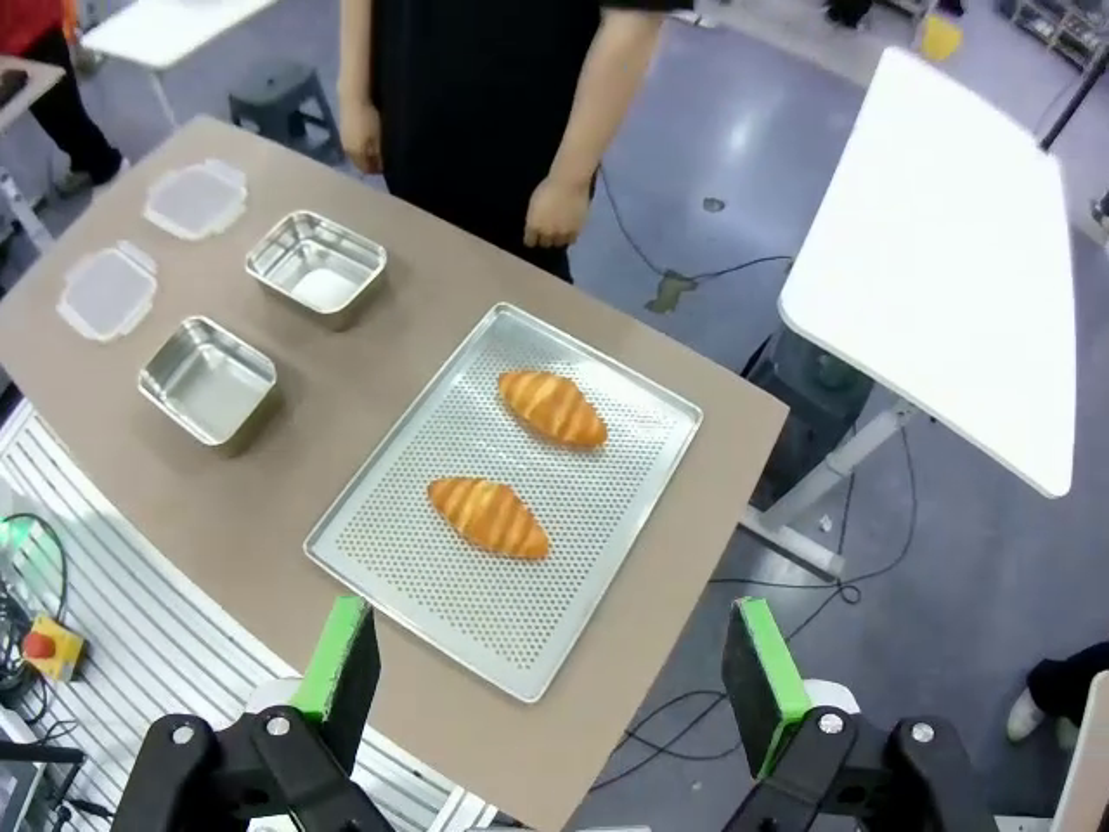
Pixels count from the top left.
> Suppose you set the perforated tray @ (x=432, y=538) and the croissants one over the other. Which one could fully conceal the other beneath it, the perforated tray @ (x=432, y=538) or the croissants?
the perforated tray
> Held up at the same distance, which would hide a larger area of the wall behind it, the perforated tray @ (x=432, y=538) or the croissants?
the perforated tray
